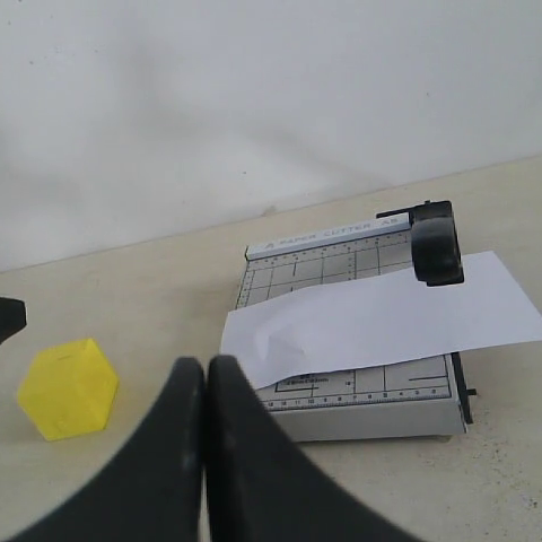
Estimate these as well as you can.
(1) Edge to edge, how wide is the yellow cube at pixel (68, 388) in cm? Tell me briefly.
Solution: About 9.4 centimeters.
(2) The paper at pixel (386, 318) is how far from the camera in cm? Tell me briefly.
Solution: Depth: 42.5 centimeters.
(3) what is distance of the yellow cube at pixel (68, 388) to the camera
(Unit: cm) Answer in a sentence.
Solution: The yellow cube at pixel (68, 388) sits about 48.2 centimeters away.
